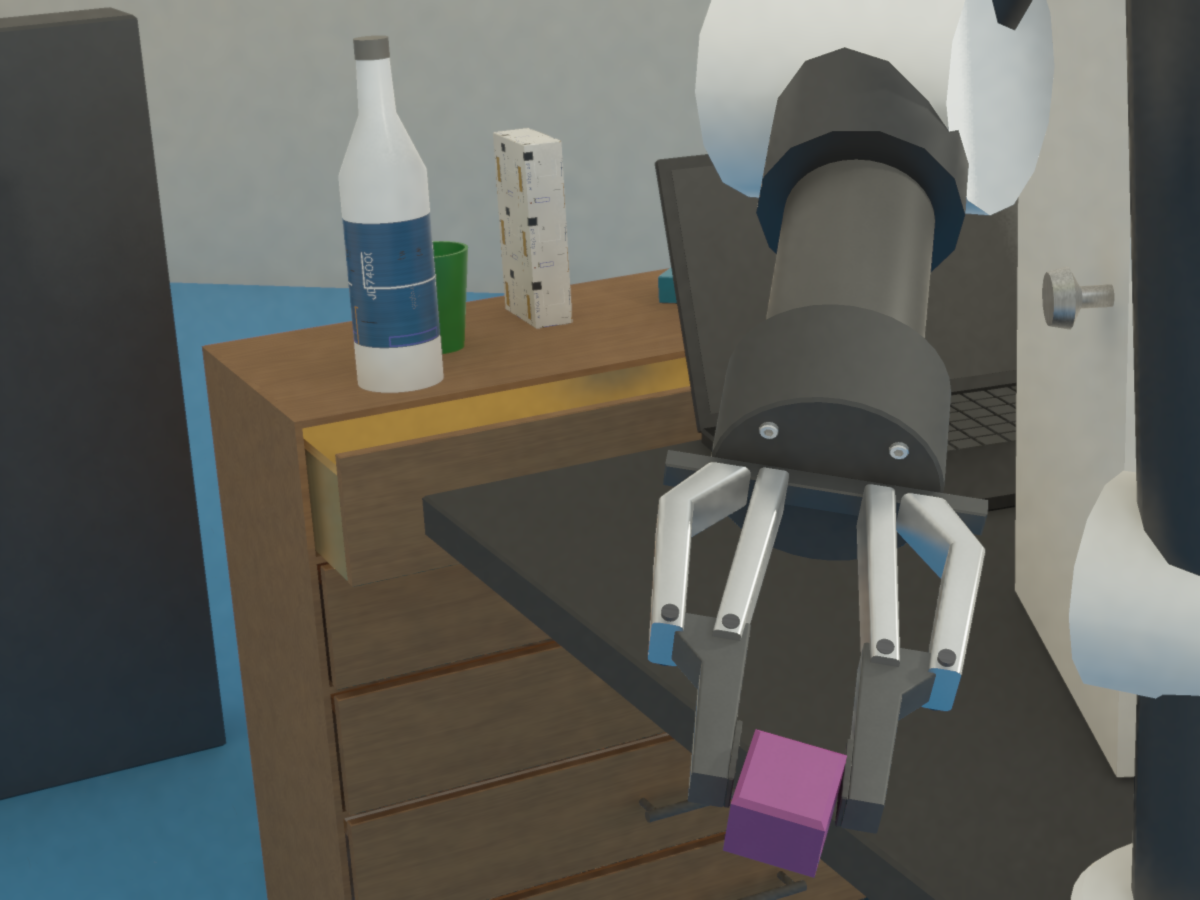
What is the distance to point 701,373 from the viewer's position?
1463 millimetres

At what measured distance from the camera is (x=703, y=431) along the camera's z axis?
1.457 m

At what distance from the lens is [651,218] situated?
4.554 m

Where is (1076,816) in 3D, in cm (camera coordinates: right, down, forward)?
(21.3, 16.4, 93.1)

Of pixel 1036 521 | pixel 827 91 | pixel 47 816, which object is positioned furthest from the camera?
pixel 47 816

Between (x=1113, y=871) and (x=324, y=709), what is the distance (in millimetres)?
1107

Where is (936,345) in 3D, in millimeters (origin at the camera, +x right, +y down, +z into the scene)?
(244, -76, 1509)

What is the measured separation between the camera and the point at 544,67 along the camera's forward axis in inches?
178.22

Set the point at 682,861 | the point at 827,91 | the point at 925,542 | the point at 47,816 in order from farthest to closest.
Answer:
the point at 47,816
the point at 682,861
the point at 827,91
the point at 925,542

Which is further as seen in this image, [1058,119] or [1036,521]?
[1036,521]

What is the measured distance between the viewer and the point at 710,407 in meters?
1.462

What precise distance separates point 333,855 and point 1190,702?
1.271 metres

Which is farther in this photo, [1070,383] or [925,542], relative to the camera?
[1070,383]

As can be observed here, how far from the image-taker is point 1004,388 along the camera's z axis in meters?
1.507

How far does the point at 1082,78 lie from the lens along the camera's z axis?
37.28 inches

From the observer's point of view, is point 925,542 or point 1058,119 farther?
point 1058,119

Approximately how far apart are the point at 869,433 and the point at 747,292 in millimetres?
944

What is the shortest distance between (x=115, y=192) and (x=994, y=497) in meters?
1.344

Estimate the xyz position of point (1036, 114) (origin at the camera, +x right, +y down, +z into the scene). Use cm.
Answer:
(14.3, -11.0, 68.2)

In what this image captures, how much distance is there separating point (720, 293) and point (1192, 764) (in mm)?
768

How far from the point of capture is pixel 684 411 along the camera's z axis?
5.924ft

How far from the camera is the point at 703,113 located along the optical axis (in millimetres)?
676

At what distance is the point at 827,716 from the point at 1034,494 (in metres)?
0.173
